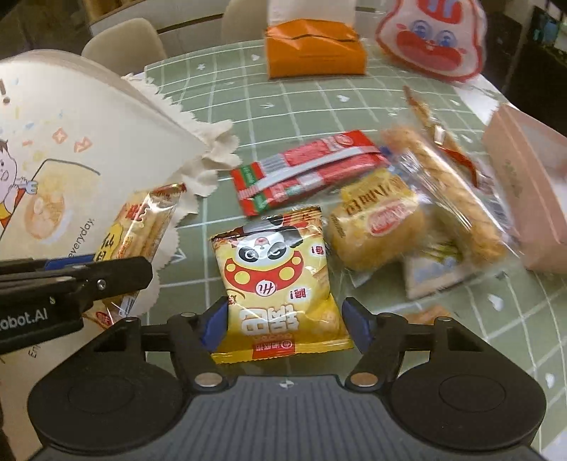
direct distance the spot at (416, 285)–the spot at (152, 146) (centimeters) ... 24.0
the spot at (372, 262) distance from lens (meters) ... 0.164
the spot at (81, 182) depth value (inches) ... 6.0
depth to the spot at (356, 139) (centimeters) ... 24.0
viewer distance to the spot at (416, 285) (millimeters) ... 169
